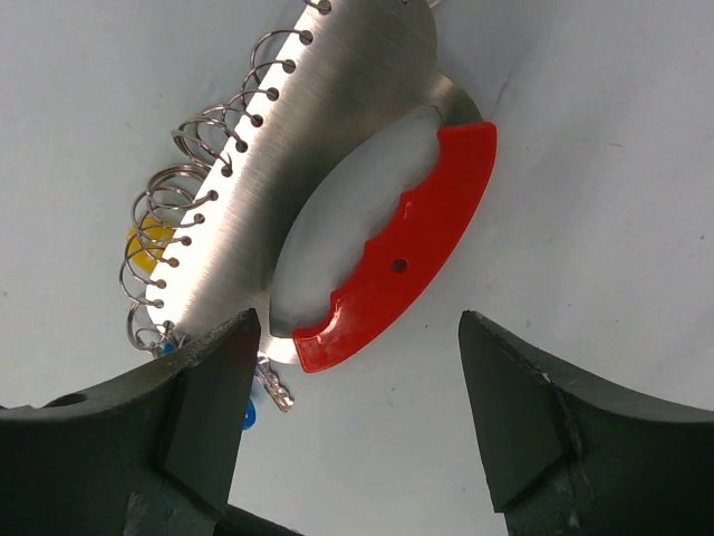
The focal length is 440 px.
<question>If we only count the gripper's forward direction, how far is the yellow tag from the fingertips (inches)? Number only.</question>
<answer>1.4</answer>
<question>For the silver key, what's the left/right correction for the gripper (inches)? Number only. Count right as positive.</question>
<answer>-1.5</answer>
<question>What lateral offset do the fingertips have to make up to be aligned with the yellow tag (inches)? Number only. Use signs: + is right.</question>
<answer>-3.0</answer>
